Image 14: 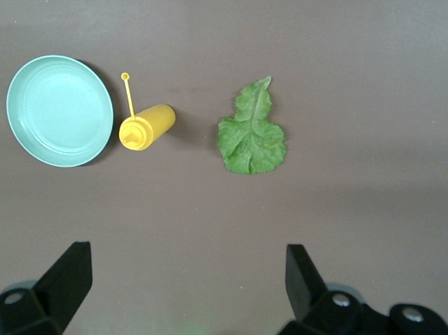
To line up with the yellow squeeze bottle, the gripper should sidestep left.
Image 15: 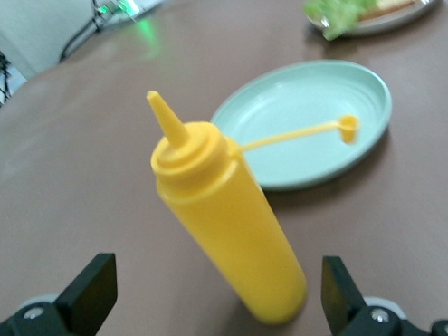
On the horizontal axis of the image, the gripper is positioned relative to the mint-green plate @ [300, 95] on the left.
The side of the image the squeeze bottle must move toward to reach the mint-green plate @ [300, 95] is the right.
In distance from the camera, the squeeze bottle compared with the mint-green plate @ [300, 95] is closer.
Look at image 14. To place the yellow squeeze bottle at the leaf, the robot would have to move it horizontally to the right in the image.
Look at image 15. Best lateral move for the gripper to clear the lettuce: left.
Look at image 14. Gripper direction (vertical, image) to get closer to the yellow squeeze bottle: up.
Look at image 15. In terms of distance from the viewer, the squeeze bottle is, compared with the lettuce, closer.
